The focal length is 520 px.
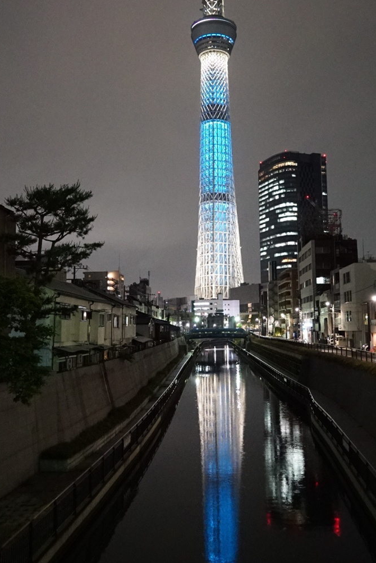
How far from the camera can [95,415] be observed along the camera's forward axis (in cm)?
2679

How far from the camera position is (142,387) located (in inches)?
1745

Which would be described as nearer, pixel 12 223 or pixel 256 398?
pixel 12 223

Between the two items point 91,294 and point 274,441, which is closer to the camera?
point 274,441

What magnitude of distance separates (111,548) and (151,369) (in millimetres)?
37122

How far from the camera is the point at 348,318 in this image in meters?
63.1

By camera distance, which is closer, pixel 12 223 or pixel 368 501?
pixel 368 501

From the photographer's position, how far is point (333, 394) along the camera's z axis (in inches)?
1463

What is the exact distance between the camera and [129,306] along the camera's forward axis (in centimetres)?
6299

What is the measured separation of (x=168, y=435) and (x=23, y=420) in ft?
55.9

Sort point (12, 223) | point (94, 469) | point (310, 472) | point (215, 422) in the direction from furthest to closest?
point (215, 422) > point (12, 223) > point (310, 472) > point (94, 469)

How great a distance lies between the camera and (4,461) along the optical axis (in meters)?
16.9

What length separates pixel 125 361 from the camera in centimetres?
3735

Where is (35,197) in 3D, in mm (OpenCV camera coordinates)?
(-8511, -4694, 29701)

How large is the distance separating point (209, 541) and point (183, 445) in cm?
1437

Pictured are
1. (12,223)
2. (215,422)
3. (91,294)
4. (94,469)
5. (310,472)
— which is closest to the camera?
(94,469)

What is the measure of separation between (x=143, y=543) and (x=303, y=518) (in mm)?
5671

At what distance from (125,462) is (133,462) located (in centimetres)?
148

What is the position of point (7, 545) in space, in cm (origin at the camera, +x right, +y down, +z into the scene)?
(-390, 571, 1185)

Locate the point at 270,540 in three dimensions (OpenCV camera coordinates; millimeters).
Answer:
(2601, 8130, 16752)

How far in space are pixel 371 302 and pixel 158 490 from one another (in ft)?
125

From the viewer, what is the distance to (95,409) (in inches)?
1066

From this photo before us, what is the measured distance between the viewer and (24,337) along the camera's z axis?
16848 millimetres
